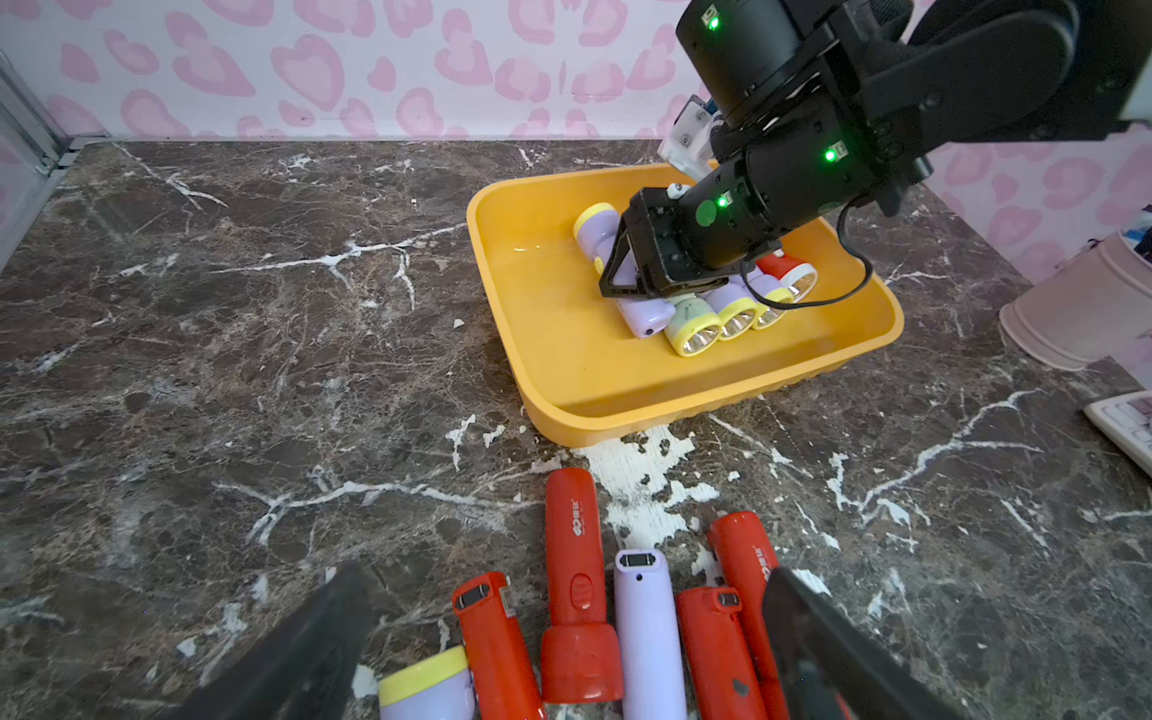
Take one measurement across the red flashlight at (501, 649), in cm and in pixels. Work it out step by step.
Real span ≈ 3.1 cm
Edge pixels: (468, 659), (525, 643)
Span in the image = √((525 − 468)² + (659 − 643)²) = 59 px
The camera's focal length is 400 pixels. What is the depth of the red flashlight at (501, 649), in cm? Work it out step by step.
Depth = focal length × real span / span in the image = 400 × 3.1 / 59 = 21.0 cm
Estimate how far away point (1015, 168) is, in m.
0.58
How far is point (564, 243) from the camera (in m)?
0.43
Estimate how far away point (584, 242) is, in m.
0.37
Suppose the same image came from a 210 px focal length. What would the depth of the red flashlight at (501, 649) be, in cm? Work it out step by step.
Depth = focal length × real span / span in the image = 210 × 3.1 / 59 = 11.0 cm
